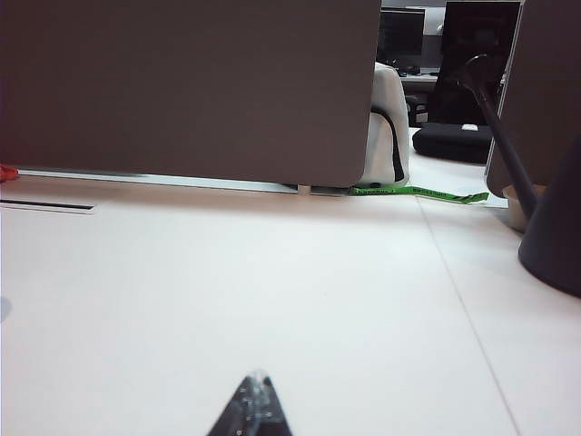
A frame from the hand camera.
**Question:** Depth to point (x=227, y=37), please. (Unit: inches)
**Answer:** about 24.7 in

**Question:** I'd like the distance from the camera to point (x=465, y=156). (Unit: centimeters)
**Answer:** about 97.8 cm

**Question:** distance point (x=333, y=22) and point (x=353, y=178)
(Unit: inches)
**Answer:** about 9.5 in

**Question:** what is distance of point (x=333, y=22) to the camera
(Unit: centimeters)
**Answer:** about 60.1 cm

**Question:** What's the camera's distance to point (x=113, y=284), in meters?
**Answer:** about 0.448 m

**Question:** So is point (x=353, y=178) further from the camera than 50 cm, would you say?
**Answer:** yes

